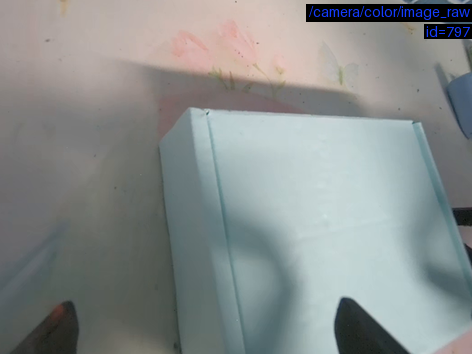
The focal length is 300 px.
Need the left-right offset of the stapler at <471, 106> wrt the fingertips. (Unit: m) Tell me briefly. Should be 0.262 m to the right.
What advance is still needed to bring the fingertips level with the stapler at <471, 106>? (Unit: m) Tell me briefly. 0.212 m ahead.
